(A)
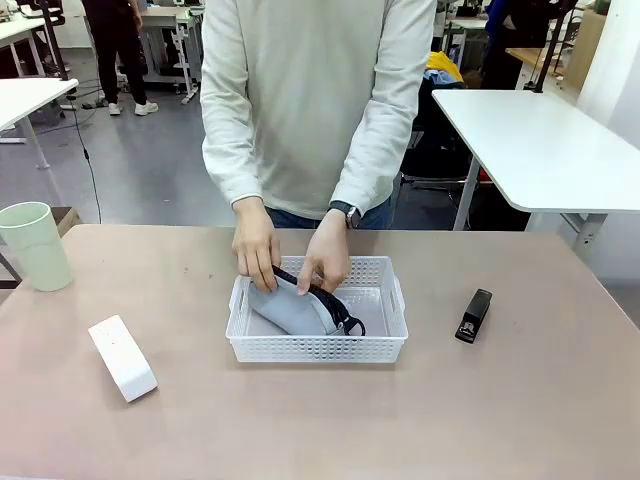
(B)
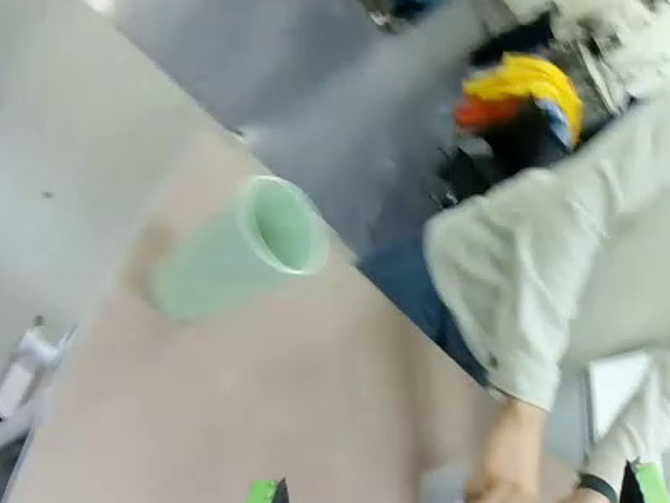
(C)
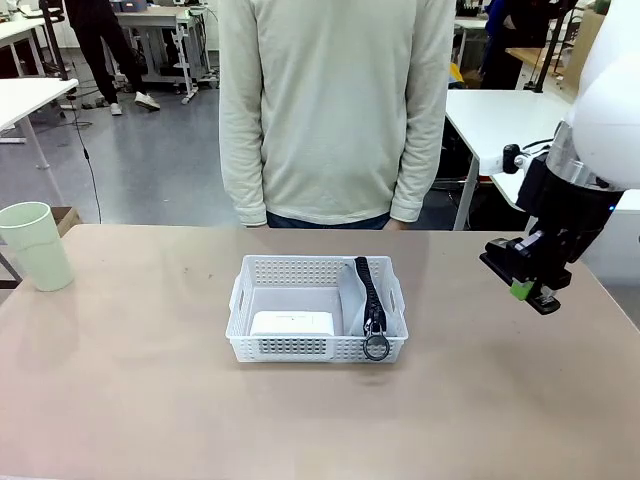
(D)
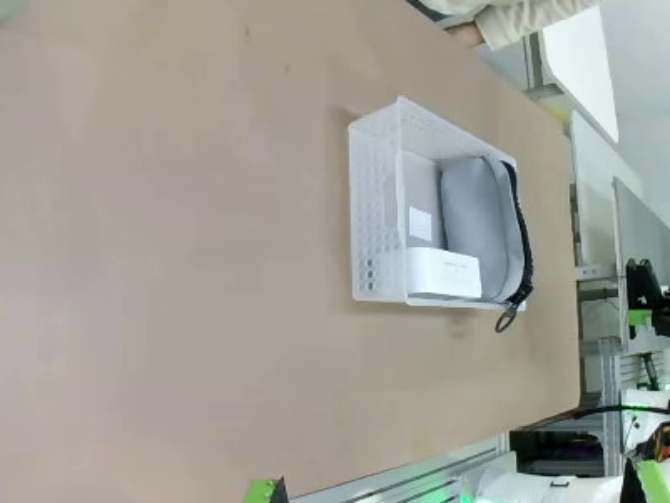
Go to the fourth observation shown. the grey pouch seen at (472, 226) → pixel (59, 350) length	0.524 meters
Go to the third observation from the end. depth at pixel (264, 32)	2.469 meters
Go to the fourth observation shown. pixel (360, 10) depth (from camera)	0.696 meters
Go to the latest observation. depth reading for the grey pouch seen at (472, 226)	0.751 meters
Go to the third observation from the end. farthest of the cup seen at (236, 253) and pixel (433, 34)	pixel (433, 34)
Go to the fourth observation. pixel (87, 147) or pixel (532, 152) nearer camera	pixel (87, 147)
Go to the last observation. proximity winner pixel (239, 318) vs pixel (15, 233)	pixel (15, 233)
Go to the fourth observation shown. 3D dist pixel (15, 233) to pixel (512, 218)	0.568 meters
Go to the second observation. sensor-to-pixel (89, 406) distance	0.477 meters
